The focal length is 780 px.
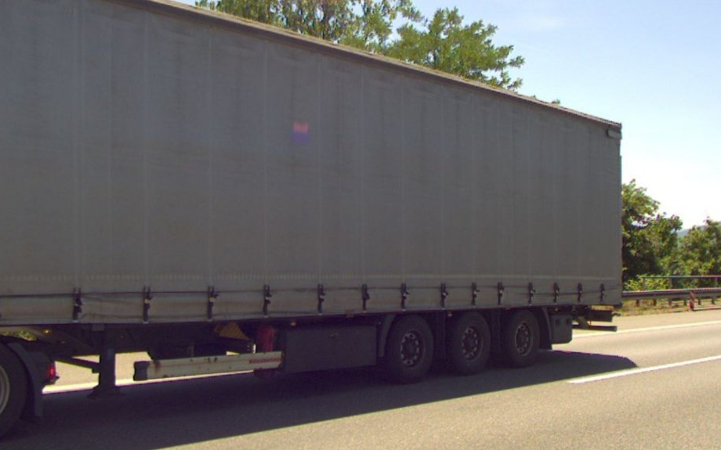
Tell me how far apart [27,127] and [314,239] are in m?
3.52

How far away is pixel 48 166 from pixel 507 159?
7.07 m

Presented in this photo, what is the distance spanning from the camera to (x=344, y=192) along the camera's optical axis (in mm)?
9351

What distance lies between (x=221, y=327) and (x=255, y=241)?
1.09 meters

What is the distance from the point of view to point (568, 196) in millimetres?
12973

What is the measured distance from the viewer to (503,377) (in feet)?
34.3

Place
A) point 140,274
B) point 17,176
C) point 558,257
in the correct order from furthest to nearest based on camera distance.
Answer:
point 558,257 → point 140,274 → point 17,176

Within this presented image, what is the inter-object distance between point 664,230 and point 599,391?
3093 cm

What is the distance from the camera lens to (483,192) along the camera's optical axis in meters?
11.3

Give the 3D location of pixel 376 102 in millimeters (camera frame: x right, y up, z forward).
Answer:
(175, 1448, 9806)

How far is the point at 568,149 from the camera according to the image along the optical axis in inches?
514

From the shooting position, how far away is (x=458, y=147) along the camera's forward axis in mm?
10981

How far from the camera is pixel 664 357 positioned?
12.9m

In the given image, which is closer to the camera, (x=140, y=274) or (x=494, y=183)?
(x=140, y=274)

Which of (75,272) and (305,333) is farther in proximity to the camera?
(305,333)

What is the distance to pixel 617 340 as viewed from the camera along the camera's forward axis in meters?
16.0

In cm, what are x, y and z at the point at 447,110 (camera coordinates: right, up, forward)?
(114, 149, 1082)

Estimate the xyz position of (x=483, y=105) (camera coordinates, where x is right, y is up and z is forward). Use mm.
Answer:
(1714, 1630, 11421)

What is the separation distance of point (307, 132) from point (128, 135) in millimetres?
2347

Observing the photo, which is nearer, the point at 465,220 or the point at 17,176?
the point at 17,176

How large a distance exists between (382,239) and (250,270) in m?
2.11

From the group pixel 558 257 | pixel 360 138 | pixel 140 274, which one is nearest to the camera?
pixel 140 274

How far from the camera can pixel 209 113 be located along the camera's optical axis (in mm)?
8002
